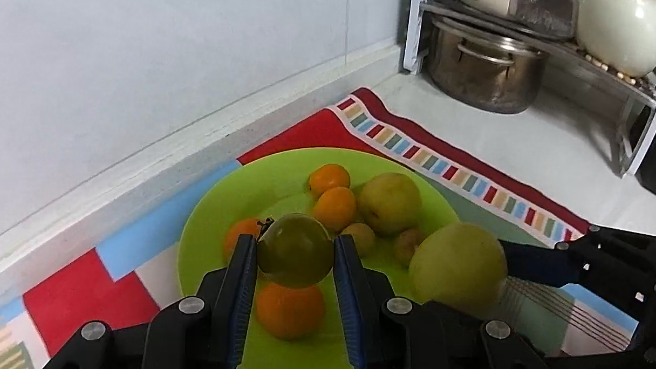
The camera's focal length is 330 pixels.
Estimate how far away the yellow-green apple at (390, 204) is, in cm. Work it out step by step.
Real span ≈ 4.7 cm
Edge pixels: (379, 174), (401, 231)
Apparent span = √((401 − 379)² + (231 − 174)²) = 61 px
Depth = focal length × real span / apparent span = 330 × 4.7 / 61 = 25.4 cm
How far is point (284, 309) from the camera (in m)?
0.18
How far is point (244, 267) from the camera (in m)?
0.10
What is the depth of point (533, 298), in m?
0.20
